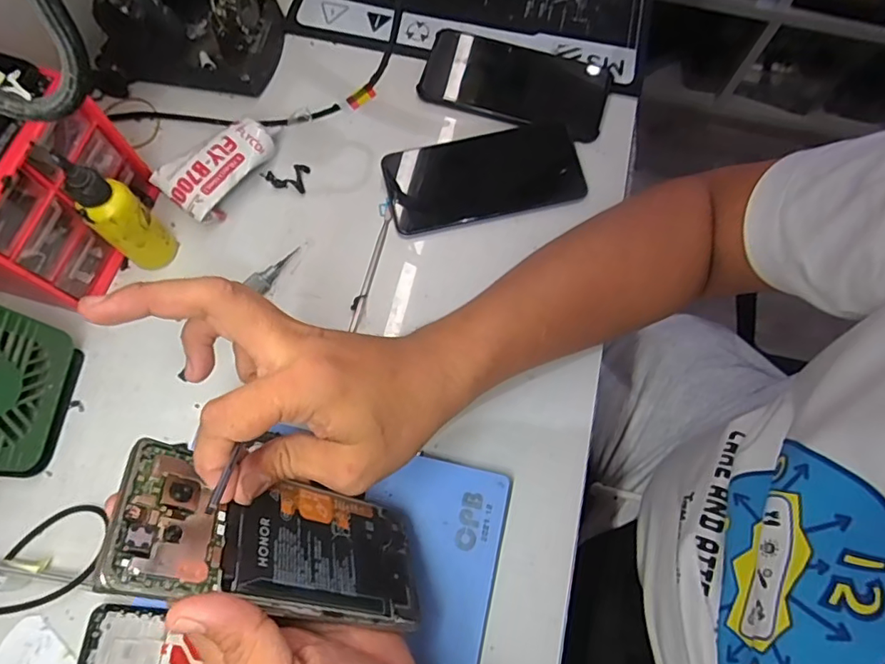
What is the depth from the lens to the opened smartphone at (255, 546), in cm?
26.6
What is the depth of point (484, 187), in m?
0.43
